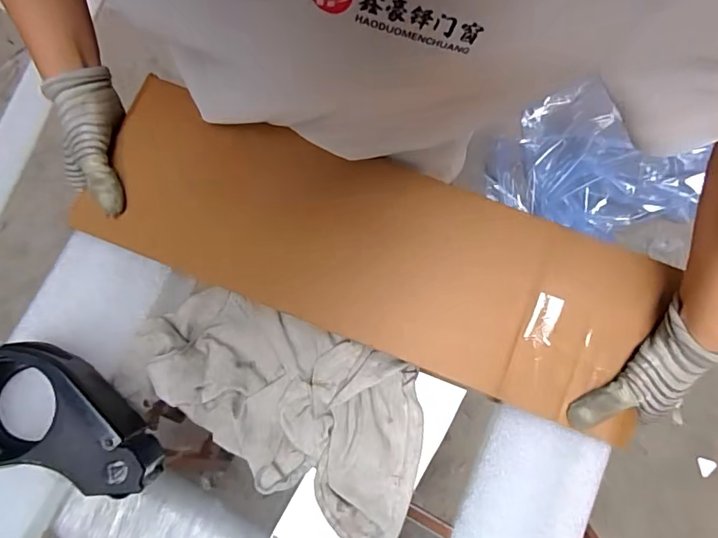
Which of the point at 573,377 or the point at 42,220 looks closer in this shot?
the point at 573,377

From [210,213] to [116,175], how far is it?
8.9cm

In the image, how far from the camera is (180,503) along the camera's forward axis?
456 millimetres

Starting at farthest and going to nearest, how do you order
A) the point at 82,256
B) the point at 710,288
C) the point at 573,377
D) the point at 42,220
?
1. the point at 42,220
2. the point at 82,256
3. the point at 573,377
4. the point at 710,288

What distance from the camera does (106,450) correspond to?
0.382m

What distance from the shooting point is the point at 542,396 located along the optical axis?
404 millimetres

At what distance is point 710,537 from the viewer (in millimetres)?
1175

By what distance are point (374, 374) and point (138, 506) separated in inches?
9.74

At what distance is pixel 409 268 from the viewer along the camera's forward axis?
1.389 feet

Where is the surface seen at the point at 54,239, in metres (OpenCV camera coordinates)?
(-0.894, -0.087, 1.482)

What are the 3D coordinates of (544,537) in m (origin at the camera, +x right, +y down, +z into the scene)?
(0.152, 0.220, 0.386)

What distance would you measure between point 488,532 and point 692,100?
35.2 centimetres

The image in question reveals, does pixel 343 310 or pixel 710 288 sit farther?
pixel 343 310

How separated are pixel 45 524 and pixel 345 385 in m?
0.290

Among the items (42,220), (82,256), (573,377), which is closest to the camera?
(573,377)

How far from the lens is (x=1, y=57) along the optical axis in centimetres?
158.3

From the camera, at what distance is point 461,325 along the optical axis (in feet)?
1.326

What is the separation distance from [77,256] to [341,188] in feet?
0.814

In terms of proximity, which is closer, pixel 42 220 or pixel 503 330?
pixel 503 330

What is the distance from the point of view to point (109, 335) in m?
0.449

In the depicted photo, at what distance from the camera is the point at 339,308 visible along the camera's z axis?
1.402 feet

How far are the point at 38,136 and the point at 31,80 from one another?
0.609 ft

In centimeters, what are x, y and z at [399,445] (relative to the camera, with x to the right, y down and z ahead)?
(3.7, 15.7, 42.8)
